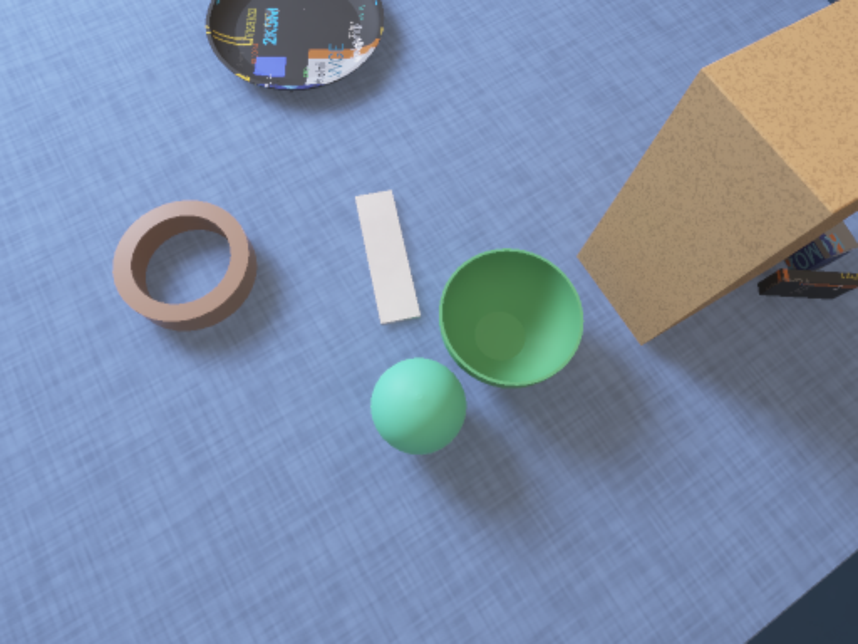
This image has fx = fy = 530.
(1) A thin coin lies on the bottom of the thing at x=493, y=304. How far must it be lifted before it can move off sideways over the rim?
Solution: 5.2 centimetres
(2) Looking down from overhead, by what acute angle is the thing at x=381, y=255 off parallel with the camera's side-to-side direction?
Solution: 77 deg
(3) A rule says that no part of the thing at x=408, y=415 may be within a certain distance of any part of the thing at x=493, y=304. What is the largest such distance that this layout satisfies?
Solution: 0.6 centimetres
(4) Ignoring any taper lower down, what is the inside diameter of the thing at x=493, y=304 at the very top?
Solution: 9.8 centimetres
